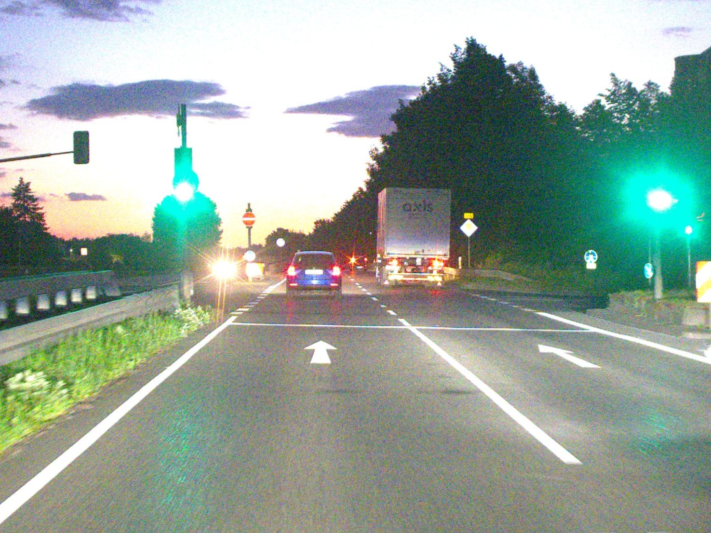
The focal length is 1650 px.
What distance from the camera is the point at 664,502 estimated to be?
33.1 ft

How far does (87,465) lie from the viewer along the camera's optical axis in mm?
11350

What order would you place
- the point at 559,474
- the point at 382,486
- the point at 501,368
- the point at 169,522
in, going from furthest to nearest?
the point at 501,368 > the point at 559,474 > the point at 382,486 > the point at 169,522

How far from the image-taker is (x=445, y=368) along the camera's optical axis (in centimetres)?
2074

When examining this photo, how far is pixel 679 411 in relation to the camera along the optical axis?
15885mm

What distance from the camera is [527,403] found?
16.5m

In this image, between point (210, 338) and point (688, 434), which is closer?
point (688, 434)

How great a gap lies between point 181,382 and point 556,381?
4.36m

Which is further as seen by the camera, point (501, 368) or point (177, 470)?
point (501, 368)

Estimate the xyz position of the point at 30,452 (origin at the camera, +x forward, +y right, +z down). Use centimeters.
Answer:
(1185, -234, 133)

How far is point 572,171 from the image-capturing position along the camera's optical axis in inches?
2901

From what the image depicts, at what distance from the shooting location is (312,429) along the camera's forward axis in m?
13.7

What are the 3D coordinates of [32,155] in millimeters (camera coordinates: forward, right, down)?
(66969, -13135, -4484)

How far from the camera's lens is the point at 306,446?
496 inches

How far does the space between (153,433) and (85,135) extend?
55.6m

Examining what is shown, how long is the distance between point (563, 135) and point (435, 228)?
12386 millimetres

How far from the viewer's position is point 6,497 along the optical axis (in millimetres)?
9766

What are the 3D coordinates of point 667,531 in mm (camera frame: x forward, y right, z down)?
(9144, 1724, 1453)

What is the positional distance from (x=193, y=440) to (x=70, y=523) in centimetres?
386

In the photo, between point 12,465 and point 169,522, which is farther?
point 12,465

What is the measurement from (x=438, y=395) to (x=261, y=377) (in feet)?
9.39

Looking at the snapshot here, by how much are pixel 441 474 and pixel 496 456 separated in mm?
1113

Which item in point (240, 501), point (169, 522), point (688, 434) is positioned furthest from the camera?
point (688, 434)
